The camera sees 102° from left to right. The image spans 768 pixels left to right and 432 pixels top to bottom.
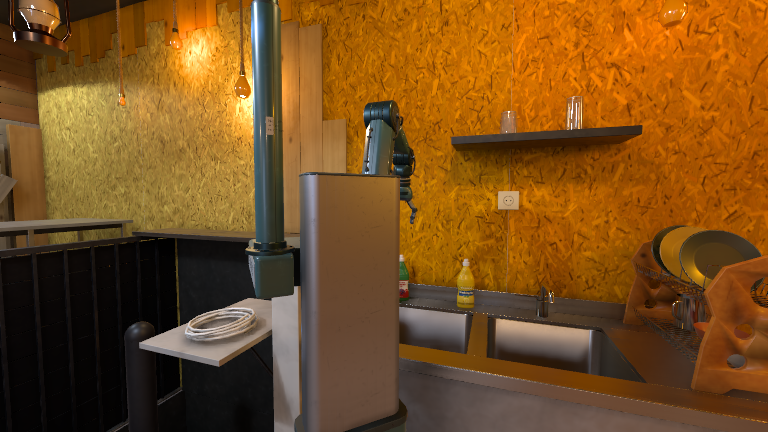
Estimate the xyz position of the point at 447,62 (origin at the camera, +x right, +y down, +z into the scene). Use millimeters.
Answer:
(305, -737, 1497)

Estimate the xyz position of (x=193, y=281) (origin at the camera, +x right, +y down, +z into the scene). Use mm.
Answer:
(-1288, 443, 2106)

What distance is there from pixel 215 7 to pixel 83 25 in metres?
1.287

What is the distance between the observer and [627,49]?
1.263m

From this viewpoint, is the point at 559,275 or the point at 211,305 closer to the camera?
the point at 559,275

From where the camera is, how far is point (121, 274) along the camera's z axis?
184.8cm

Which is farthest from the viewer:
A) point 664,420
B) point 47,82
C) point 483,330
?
point 47,82

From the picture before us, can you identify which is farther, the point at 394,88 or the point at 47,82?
the point at 47,82

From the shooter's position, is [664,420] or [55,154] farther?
[55,154]

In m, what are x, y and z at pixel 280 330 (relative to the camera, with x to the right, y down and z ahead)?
(-0.372, 0.411, 1.120)

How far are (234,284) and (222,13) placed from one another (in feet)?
5.536

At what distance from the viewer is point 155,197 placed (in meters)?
2.199

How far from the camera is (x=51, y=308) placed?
1.556 meters

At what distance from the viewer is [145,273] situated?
1976 mm

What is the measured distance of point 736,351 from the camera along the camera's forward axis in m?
0.790

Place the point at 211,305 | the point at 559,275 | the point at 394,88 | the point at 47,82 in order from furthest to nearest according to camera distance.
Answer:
the point at 47,82 > the point at 211,305 > the point at 394,88 > the point at 559,275

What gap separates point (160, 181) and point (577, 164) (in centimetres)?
253.4

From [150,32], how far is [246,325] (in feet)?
7.263

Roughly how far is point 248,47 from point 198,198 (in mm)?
1007

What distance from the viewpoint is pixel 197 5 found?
1.969 m

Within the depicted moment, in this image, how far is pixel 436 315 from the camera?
56.65 inches

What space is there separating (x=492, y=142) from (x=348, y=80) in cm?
86.5

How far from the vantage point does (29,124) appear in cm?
254.9
